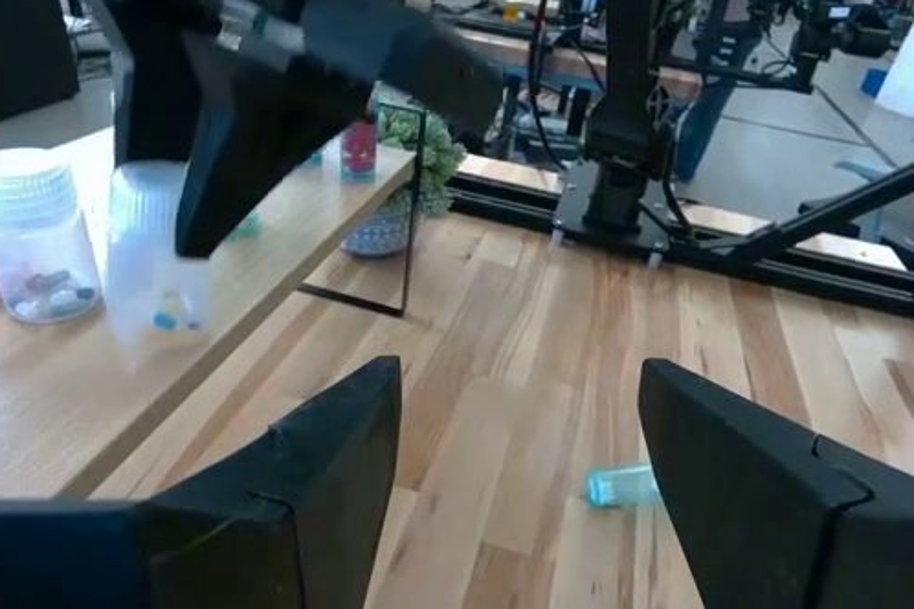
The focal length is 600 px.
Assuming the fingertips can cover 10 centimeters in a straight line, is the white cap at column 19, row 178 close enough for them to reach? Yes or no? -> no
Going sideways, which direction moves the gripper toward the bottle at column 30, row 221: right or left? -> left
